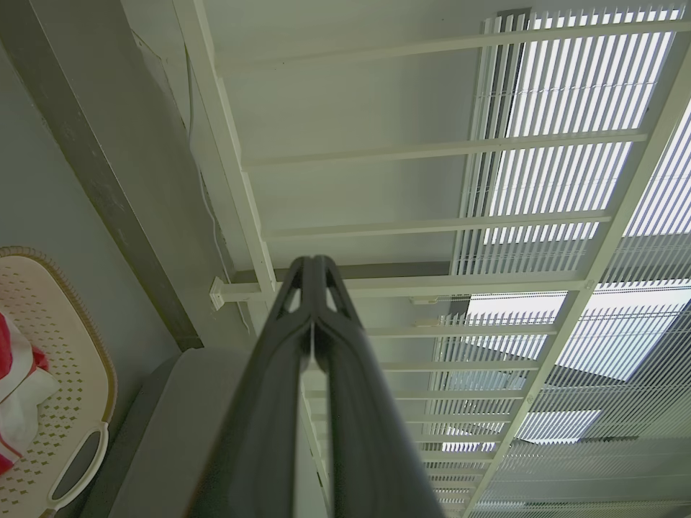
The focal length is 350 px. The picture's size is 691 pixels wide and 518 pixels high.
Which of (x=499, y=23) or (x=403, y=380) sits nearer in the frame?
(x=499, y=23)

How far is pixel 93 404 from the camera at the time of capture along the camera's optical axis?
0.464m

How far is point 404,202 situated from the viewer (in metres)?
1.026

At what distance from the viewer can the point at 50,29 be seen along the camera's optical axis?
452 millimetres

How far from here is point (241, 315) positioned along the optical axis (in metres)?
1.256

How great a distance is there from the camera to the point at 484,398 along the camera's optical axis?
4.537 ft

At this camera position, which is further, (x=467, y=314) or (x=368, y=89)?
(x=467, y=314)

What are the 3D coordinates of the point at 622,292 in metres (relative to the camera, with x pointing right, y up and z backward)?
(0.896, -0.108, -1.249)

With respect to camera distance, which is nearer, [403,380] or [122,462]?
[122,462]

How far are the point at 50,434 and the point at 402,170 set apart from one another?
2.941 ft

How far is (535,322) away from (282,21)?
1123 mm

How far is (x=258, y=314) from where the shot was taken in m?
1.355

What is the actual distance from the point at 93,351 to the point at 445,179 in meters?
0.874

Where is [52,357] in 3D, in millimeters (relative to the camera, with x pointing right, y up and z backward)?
(-417, -143, -456)

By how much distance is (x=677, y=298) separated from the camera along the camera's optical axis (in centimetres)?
127.4

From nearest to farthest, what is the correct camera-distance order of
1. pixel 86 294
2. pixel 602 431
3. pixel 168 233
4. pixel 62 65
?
pixel 62 65, pixel 86 294, pixel 168 233, pixel 602 431

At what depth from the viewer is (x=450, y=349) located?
1.304m

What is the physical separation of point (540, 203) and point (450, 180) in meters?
0.220

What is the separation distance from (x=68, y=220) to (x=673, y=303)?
175.7 cm

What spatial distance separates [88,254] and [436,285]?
2.596ft

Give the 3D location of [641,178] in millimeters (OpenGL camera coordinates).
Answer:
(559, 154, -720)

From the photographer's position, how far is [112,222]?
0.658 m

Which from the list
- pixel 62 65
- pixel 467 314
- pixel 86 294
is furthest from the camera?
pixel 467 314
